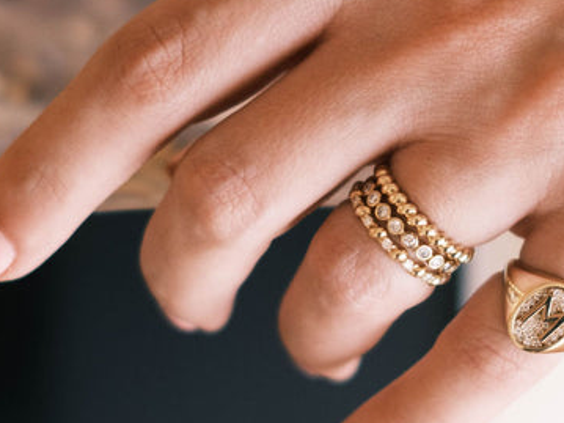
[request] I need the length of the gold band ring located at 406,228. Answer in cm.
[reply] ~1.9 cm
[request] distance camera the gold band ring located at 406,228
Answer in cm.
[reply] ~24.3 cm
